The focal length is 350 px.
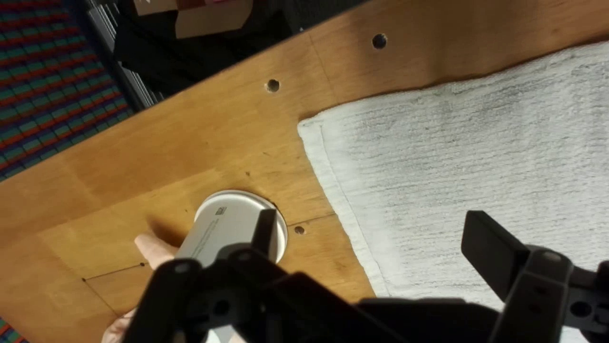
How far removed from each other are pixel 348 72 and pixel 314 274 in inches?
7.70

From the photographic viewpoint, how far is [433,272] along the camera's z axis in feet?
0.998

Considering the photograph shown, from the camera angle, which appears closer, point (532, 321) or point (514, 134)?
point (532, 321)

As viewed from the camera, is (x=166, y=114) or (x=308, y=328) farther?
(x=166, y=114)

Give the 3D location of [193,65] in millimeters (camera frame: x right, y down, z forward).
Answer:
(-366, -349, 1127)

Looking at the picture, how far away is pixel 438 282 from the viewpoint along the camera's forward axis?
12.14 inches

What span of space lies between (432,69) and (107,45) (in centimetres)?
124.8

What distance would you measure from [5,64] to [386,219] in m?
1.032

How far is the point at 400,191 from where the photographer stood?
0.274 m

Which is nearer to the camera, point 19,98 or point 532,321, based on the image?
point 532,321

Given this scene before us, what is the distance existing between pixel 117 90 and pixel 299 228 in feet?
3.576

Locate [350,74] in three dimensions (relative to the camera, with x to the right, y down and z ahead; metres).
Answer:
(0.031, -0.069, 0.243)

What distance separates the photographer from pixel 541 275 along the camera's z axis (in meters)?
0.100

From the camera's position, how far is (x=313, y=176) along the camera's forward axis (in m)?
0.288

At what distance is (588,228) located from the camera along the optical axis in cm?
25.4

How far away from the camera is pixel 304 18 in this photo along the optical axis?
110.2 cm

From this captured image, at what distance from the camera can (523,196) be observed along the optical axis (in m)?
0.253
